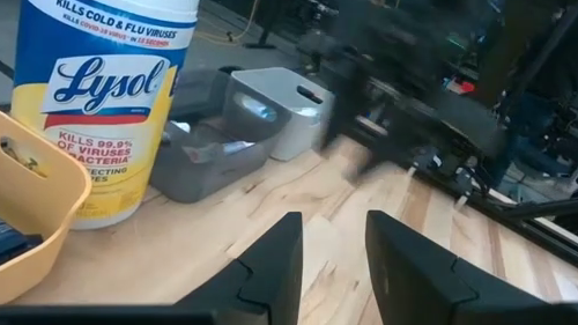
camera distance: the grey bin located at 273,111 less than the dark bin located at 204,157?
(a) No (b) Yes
a
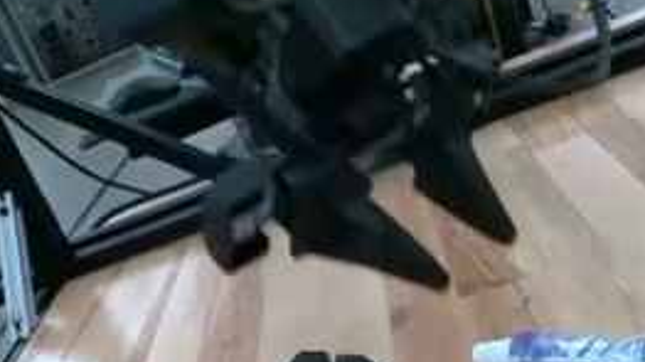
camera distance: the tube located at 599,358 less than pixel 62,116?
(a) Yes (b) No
a
